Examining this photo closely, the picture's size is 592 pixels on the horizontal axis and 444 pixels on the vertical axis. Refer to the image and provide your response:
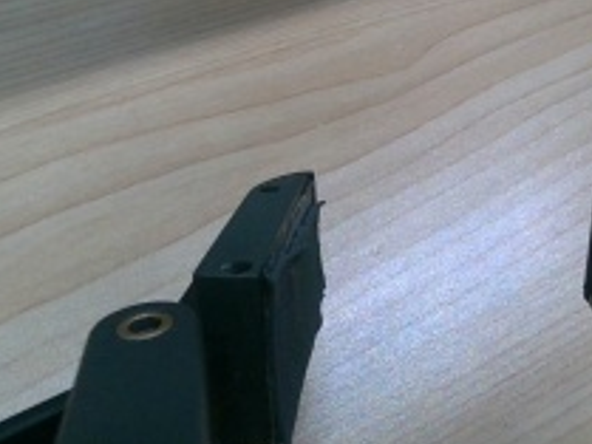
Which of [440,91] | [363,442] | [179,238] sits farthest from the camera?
[440,91]

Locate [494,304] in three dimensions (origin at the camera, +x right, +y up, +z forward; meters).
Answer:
(0.046, -0.019, 0.137)

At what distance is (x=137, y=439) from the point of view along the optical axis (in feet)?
0.20

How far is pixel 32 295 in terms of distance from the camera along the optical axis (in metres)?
0.14

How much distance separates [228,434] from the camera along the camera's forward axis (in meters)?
0.08

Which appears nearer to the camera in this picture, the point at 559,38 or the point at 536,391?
the point at 536,391

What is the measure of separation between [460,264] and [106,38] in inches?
4.38

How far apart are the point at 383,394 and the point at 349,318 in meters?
0.02

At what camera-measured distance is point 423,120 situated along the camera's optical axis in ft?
0.54

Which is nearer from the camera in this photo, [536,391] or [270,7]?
[536,391]

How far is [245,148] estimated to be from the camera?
159 mm

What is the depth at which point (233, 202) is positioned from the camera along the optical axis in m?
0.15

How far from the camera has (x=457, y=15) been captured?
18.9cm

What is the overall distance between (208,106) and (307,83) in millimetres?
27

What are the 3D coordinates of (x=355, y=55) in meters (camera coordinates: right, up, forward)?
(0.018, 0.048, 0.177)

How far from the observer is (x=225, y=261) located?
0.267 ft

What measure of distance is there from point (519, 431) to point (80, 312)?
0.09 metres

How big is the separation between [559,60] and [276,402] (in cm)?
14.9

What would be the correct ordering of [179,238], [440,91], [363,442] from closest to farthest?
[363,442], [179,238], [440,91]

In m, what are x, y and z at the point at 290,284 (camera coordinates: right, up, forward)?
(0.000, -0.009, 0.087)

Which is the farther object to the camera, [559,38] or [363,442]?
[559,38]

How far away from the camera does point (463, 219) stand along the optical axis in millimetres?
149

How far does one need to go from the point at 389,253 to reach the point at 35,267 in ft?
0.25
